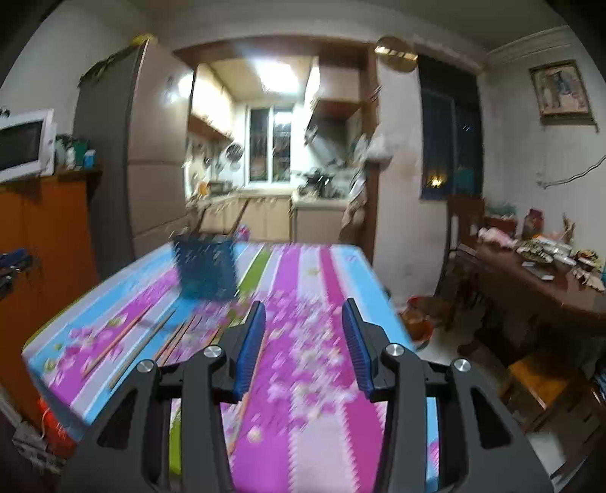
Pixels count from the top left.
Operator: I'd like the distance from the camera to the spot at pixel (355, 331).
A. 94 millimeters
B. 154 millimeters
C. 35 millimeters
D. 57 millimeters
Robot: A
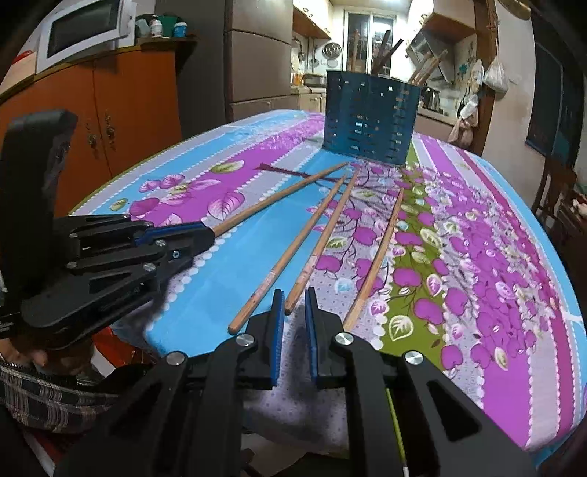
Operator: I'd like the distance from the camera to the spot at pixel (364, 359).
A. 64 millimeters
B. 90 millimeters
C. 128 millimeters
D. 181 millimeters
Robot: A
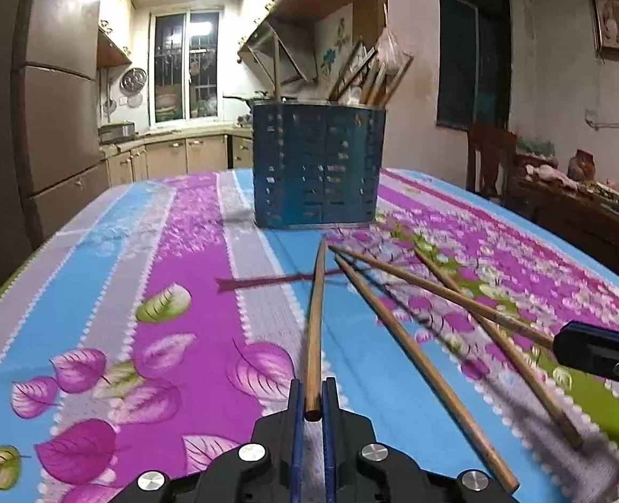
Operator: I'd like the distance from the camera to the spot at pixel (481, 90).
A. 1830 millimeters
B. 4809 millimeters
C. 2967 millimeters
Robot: A
